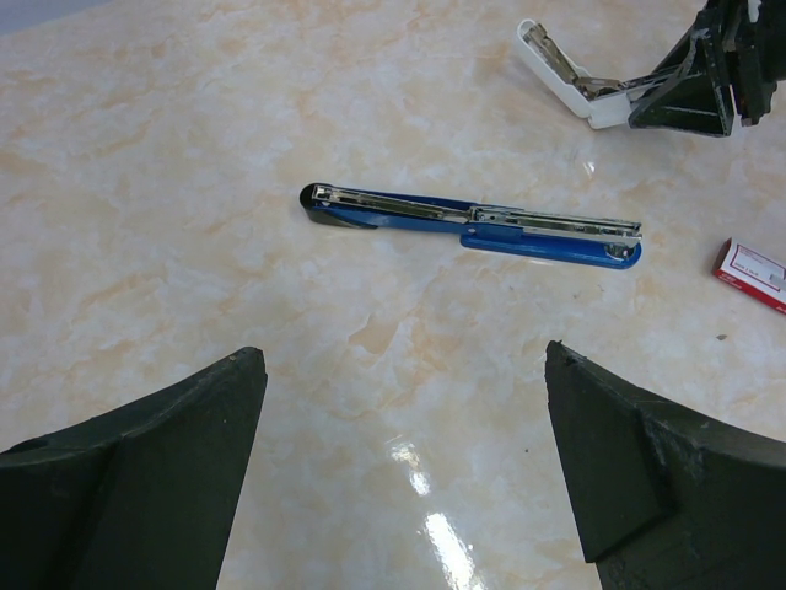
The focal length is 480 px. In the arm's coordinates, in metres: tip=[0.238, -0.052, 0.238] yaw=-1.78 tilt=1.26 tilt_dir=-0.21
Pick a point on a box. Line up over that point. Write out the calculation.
Box: pixel (741, 267)
Spot straight below the gripper: (403, 437)
Gap right in the image ≈ 0.279 m
Gap up in the image ≈ 0.133 m
Image right, in the arm's axes = (cos(yaw), sin(yaw)) = (cos(-1.78), sin(-1.78)) = (-0.208, -0.978)
Image up, in the arm's axes = (-sin(yaw), cos(yaw)) = (0.978, -0.208)
Move = gap right * image right + gap up * image up = 0.279 * (-0.208, -0.978) + 0.133 * (0.978, -0.208) = (0.072, -0.301) m
Goal = tip + move = (0.238, -0.052) + (0.072, -0.301) = (0.310, -0.353) m
Length of the move = sqrt(0.072^2 + (-0.301)^2) = 0.309 m
Already lined up (within 0.02 m)? 0.309 >= 0.02, so no
